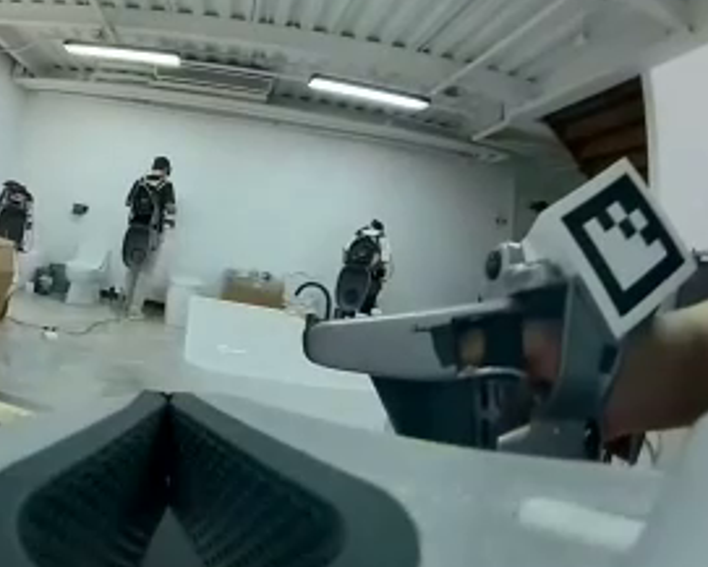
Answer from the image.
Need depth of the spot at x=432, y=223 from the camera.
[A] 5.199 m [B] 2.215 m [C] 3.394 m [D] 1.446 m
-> [A] 5.199 m
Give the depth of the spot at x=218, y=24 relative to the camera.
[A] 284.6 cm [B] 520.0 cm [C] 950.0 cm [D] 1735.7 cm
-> [A] 284.6 cm
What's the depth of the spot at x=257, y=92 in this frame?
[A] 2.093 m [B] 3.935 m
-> [B] 3.935 m
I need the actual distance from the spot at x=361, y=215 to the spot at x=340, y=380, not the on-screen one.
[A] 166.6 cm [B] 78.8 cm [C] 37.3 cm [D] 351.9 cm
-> [D] 351.9 cm
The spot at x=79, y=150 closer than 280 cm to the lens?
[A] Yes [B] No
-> [B] No
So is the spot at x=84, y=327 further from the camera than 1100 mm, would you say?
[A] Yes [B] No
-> [A] Yes
